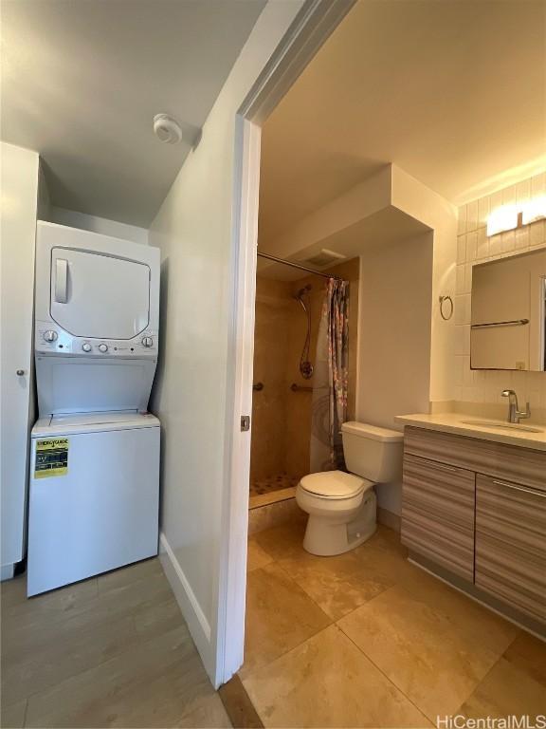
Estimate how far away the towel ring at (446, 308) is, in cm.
192.0
